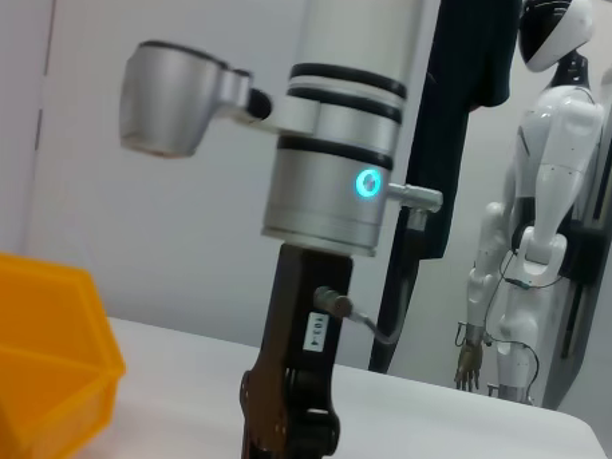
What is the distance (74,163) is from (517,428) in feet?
1.767

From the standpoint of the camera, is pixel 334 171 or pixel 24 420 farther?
pixel 24 420

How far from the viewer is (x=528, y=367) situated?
185.0 cm

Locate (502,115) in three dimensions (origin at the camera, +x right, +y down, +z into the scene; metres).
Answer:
(0.638, -0.369, 2.647)

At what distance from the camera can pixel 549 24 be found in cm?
200.4

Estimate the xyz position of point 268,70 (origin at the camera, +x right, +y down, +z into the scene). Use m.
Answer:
(-0.040, -0.169, 0.870)

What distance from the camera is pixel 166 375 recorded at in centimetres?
71.9

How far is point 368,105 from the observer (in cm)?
36.9

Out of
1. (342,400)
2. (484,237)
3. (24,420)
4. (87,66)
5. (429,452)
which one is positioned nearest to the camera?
(24,420)

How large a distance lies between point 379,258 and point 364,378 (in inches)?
5.83

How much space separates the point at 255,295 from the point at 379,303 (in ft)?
0.455

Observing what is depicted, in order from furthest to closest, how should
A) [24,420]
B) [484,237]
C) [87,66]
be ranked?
[484,237]
[87,66]
[24,420]

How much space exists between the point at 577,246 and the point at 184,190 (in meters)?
1.338

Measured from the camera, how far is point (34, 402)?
53.2 cm

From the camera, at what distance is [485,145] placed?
2665 mm

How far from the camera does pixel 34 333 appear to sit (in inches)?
21.13

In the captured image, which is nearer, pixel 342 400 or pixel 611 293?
pixel 342 400

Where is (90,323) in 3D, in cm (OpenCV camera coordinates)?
(-13.9, 6.1, 53.1)

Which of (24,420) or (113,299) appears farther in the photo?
(113,299)

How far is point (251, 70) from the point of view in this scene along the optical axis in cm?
87.2

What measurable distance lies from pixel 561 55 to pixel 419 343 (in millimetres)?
1128

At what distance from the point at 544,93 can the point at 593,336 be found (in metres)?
0.611

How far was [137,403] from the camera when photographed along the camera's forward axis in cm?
64.5
